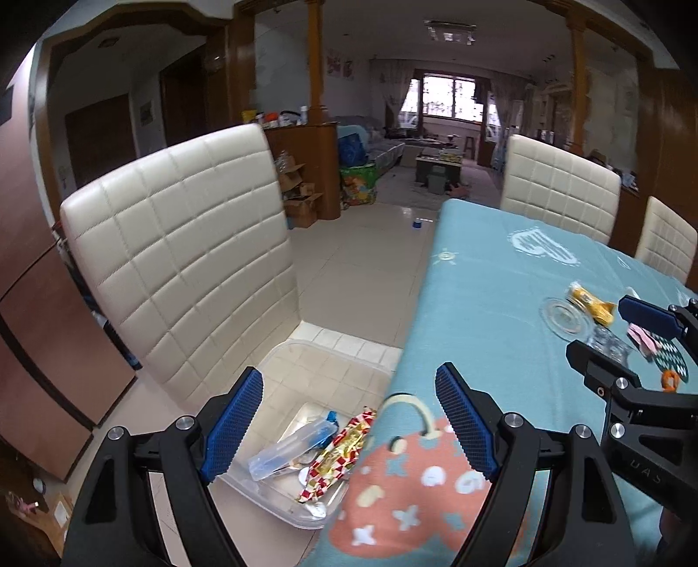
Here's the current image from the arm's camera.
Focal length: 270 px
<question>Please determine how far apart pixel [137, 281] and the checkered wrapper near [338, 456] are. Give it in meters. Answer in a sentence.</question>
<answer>From pixel [137, 281] to the checkered wrapper near [338, 456] it is 0.398 m.</answer>
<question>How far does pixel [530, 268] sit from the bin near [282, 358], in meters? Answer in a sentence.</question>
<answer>The distance separating the bin near [282, 358] and pixel [530, 268] is roughly 0.440 m.</answer>
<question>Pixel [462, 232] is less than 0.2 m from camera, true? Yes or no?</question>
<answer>No.</answer>
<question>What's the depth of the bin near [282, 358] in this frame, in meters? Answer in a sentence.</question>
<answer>The distance from the camera to the bin near [282, 358] is 0.445 m.</answer>
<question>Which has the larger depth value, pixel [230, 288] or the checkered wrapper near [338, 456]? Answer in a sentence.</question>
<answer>When pixel [230, 288] and the checkered wrapper near [338, 456] are compared by camera distance, the farther is pixel [230, 288].</answer>
